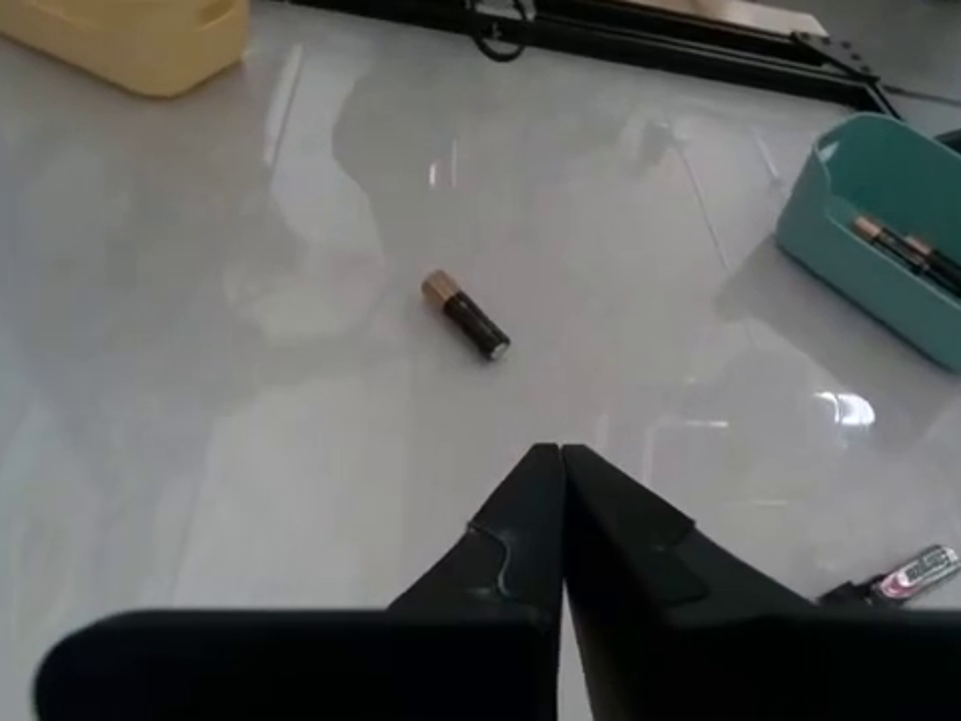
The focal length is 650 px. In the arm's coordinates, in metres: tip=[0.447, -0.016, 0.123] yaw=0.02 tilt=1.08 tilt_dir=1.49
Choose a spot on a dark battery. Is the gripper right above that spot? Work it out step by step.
Dark battery: at (467, 317)
Where the gripper would land: (452, 683)
Offset right in the image ≈ -0.003 m
Offset up in the image ≈ 0.146 m
Image right, in the arm's axes = (cos(yaw), sin(yaw)) = (cos(0.02), sin(0.02)) = (1.000, 0.020)
Image up, in the arm's axes = (-sin(yaw), cos(yaw)) = (-0.020, 1.000)
Move = offset right · image right + offset up · image up = -0.003 · (1.000, 0.020) + 0.146 · (-0.020, 1.000) = (-0.006, 0.146) m
Goal = tip + move = (0.447, -0.016) + (-0.006, 0.146) = (0.441, 0.130) m
Length of the move = √((-0.006)² + 0.146²) = 0.146 m
Lined up (within 0.02 m)? 0.146 ≥ 0.02, so no
